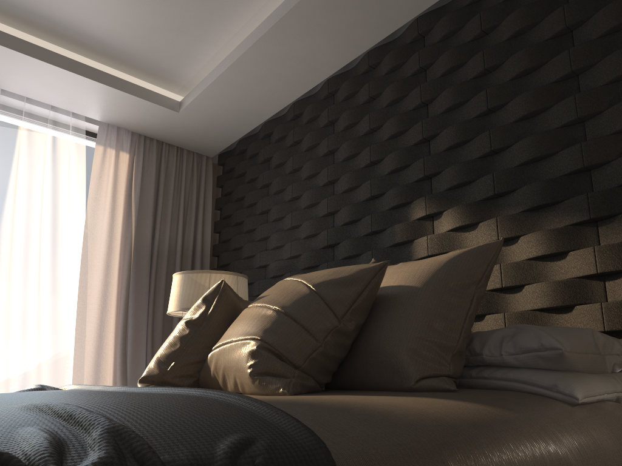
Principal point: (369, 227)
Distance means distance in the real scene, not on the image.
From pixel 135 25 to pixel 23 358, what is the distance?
218 centimetres

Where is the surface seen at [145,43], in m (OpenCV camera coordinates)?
(-1.40, -1.15, 3.35)

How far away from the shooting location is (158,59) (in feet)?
11.5

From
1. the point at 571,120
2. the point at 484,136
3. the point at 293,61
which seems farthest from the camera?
the point at 293,61

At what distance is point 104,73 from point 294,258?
1727mm

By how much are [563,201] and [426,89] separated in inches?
39.5

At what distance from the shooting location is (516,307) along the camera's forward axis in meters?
2.15

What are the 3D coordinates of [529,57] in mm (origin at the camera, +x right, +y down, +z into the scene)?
(669, -714, 2236)

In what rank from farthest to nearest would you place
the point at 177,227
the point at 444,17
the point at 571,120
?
the point at 177,227, the point at 444,17, the point at 571,120

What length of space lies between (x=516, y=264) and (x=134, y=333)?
2.91m

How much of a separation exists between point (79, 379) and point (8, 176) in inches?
55.3

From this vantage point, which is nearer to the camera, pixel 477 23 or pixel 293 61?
pixel 477 23

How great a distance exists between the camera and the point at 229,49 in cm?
342

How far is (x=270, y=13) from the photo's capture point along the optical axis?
3.08 metres

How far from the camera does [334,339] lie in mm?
1591

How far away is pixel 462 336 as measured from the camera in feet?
5.26

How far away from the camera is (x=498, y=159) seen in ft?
7.65

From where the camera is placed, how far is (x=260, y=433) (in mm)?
797

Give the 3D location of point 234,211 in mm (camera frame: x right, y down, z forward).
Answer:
(-1068, -129, 4228)

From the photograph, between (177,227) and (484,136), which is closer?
(484,136)

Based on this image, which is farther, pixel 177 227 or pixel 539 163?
pixel 177 227

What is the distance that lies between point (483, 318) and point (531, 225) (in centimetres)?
44

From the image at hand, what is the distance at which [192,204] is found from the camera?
4439mm
